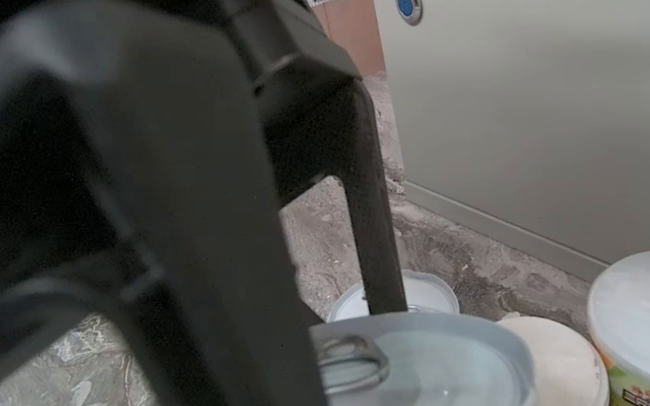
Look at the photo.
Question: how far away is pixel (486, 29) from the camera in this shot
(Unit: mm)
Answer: 327 mm

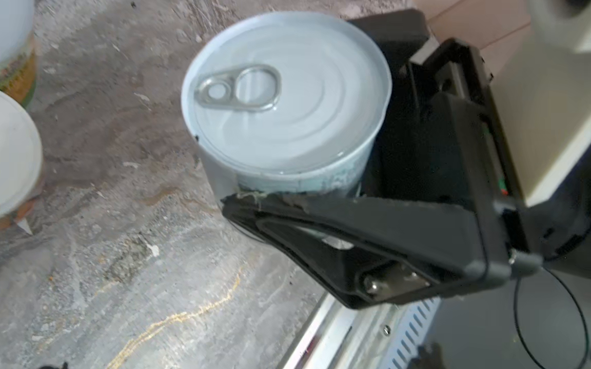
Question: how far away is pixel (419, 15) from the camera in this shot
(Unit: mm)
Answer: 169 mm

